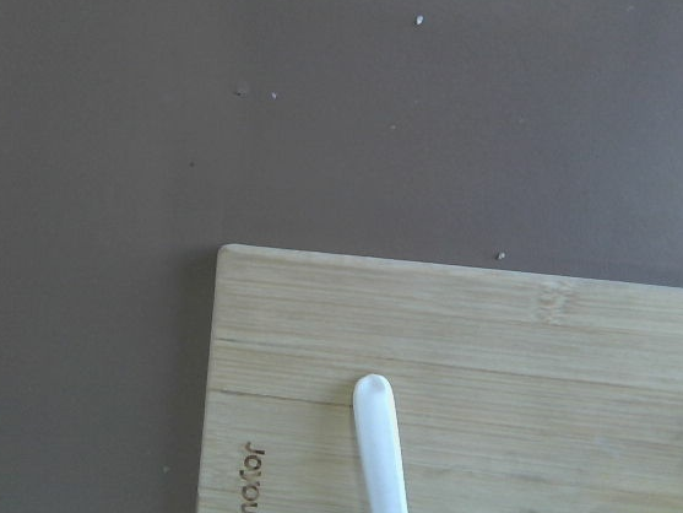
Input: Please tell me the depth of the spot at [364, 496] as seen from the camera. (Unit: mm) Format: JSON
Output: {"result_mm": 248}
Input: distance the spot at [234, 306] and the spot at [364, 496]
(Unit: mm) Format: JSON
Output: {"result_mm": 100}
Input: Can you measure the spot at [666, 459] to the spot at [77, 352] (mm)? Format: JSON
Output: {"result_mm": 267}
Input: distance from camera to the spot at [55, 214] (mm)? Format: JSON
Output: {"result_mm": 267}
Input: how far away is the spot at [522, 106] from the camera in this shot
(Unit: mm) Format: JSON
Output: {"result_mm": 249}
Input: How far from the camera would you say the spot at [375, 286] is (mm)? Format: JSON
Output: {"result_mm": 242}
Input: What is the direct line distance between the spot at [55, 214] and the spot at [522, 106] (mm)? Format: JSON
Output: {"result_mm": 220}
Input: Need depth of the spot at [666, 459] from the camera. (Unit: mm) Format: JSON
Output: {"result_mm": 239}
